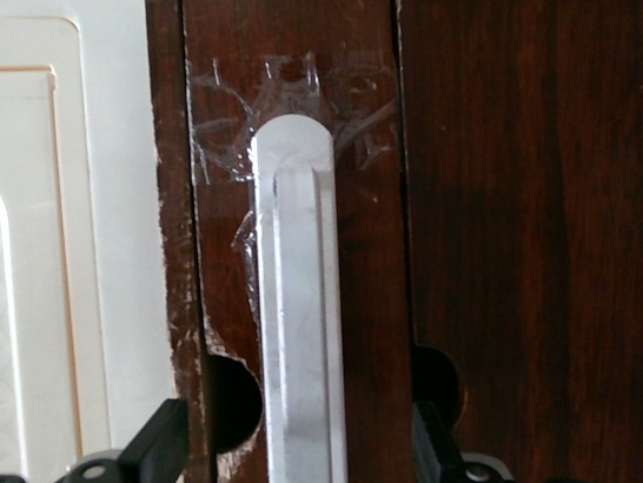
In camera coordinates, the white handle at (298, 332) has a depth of 16.1 centimeters.
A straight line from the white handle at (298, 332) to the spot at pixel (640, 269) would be 14.6 centimeters long.
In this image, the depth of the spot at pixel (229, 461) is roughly 18.0 centimeters.
